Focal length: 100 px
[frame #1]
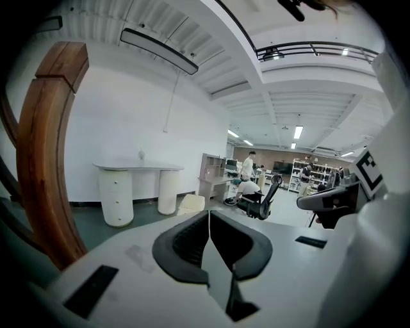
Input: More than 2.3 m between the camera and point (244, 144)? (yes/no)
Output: Yes.
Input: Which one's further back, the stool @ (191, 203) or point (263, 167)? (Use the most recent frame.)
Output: It would be point (263, 167).
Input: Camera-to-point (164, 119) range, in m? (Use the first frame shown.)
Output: Maybe 1.49 m.
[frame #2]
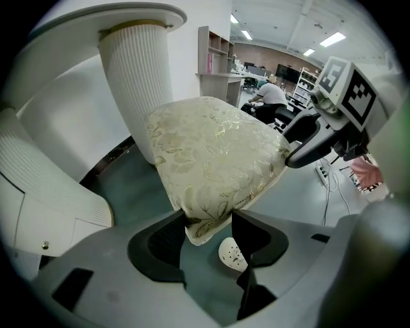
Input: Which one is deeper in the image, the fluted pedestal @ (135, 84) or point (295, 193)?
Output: Point (295, 193) is further.
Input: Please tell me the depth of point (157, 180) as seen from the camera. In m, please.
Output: That's 0.55 m.
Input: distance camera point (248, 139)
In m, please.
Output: Roughly 0.13 m.
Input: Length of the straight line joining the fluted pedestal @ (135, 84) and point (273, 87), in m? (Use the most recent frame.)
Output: Around 1.85 m, point to point.
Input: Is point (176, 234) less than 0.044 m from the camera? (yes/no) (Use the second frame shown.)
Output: No.
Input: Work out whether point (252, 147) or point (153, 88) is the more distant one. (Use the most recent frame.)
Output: Point (153, 88) is the more distant one.
